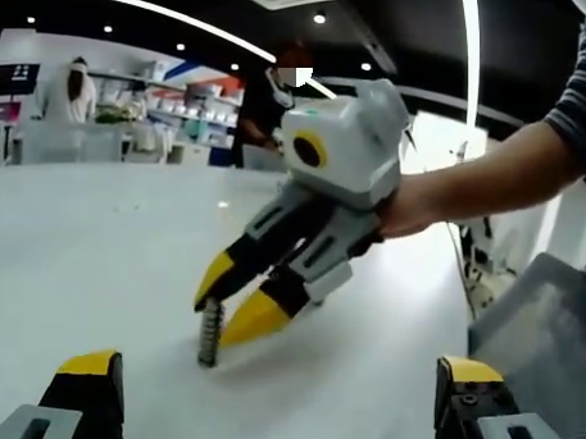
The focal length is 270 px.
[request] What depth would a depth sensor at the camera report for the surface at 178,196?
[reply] Roughly 637 millimeters.
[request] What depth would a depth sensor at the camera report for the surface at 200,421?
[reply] Roughly 129 millimeters.
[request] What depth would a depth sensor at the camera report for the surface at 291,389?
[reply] Roughly 178 millimeters.
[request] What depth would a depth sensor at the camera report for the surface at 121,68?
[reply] Roughly 3580 millimeters.
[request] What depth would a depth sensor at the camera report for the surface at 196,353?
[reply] Roughly 188 millimeters.
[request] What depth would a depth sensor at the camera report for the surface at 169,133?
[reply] Roughly 2647 millimeters.
